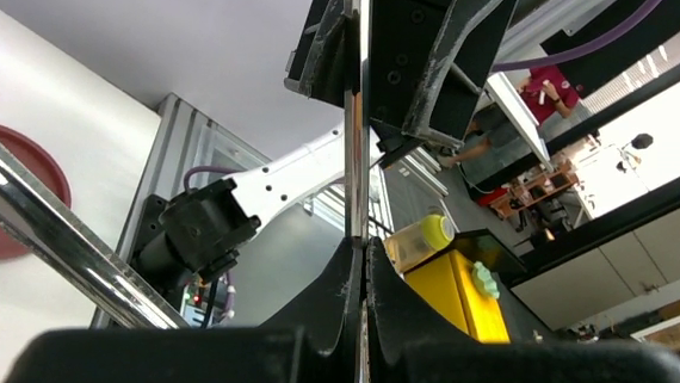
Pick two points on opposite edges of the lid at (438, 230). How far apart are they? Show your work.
True span ≈ 6.4 cm
Edge pixels: (430, 214), (446, 246)
Span in the image = √((446 - 430)² + (246 - 214)²) = 36 px
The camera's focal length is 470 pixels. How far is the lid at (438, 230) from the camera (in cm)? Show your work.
Depth = focal length · true span / span in the image = 470 · 6.4 / 36 = 83.6 cm
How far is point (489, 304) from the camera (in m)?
2.522
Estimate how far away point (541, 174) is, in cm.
452.4
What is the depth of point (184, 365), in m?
0.033
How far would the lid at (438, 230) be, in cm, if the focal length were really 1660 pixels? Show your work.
Depth = focal length · true span / span in the image = 1660 · 6.4 / 36 = 295.1 cm
